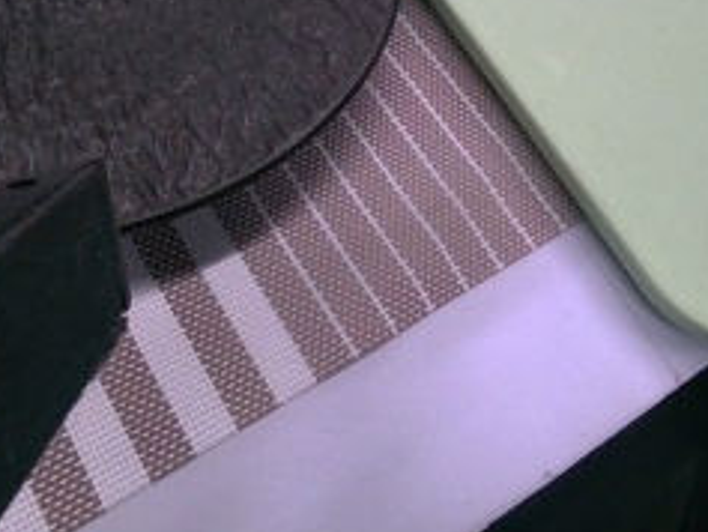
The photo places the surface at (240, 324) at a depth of 6.8 in.
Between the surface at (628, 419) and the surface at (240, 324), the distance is 4.3 in.
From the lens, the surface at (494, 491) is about 6.4 in away.
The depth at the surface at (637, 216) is 7.7 in.
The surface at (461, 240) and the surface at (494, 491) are 2.7 in apart.
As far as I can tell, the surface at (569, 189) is 7.9 in from the camera.
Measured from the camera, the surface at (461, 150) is 7.9 in away.
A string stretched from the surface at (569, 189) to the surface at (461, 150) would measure 1.4 in.
